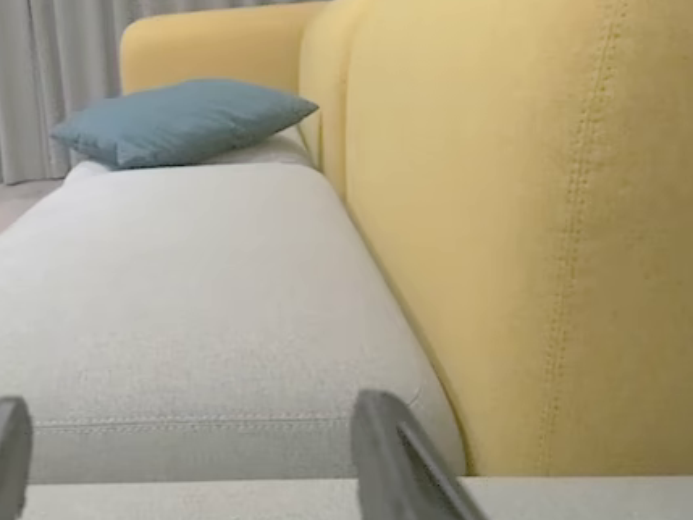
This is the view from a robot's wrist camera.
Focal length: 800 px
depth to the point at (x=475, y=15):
28.3 inches.
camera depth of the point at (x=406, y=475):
3.6 inches.
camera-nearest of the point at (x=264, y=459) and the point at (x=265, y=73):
The point at (x=264, y=459).
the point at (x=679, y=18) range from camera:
19.8 inches.
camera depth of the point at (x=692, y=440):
22.1 inches.
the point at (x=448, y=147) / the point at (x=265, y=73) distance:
85.0 inches.
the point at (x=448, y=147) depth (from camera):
29.6 inches.
